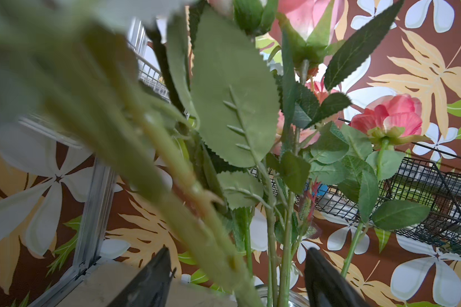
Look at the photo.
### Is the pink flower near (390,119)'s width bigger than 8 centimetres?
no

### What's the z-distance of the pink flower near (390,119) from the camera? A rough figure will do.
About 0.23 metres.

